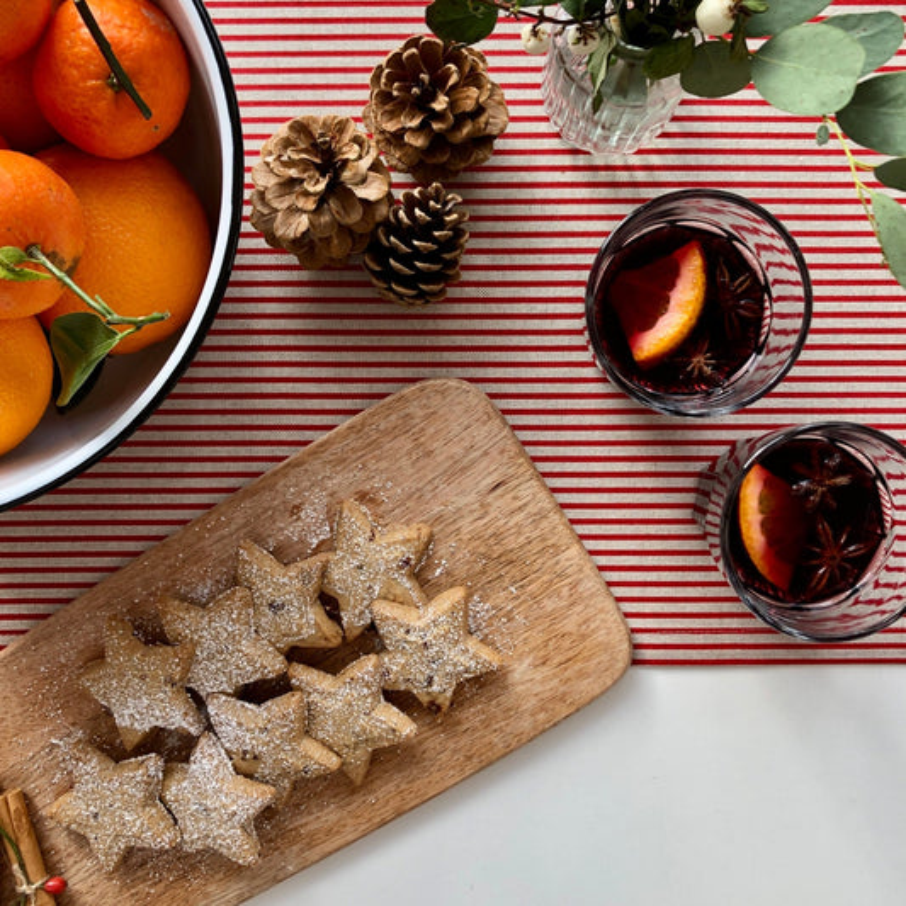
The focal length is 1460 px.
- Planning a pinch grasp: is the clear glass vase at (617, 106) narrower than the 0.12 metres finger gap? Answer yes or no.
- yes
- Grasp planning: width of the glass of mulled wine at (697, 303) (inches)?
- approximately 3.6 inches
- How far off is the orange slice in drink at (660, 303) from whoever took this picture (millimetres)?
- approximately 602 millimetres
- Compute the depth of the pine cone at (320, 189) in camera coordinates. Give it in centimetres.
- approximately 56.8 centimetres
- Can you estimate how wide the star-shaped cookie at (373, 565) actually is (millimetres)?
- approximately 51 millimetres
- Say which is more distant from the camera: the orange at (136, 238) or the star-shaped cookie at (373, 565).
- the star-shaped cookie
